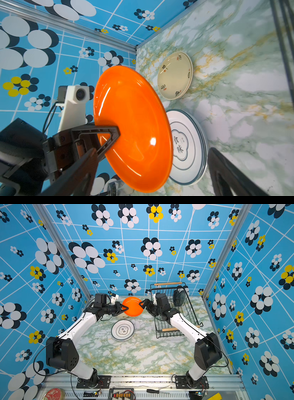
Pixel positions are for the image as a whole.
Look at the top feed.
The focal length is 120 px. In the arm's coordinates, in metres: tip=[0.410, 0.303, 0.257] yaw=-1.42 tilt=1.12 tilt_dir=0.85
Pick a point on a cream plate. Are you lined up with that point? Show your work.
Cream plate: pixel (174, 74)
Going straight down, the gripper lands at: (173, 151)
Error right in the picture ~ -0.167 m
Error up in the picture ~ 0.177 m
Picture right, in the arm's axes = (cos(yaw), sin(yaw)) = (cos(-1.42), sin(-1.42)) = (0.150, -0.989)
Picture up, in the arm's axes = (-sin(yaw), cos(yaw)) = (0.989, 0.150)
Move = error right * picture right + error up * picture up = -0.167 * (0.150, -0.989) + 0.177 * (0.989, 0.150) = (0.150, 0.192) m
Goal = tip + move = (0.410, 0.303) + (0.150, 0.192) = (0.560, 0.495) m
Distance to move = sqrt(0.150**2 + 0.192**2) = 0.244 m
Lined up (within 0.02 m)? 0.244 >= 0.02, so no
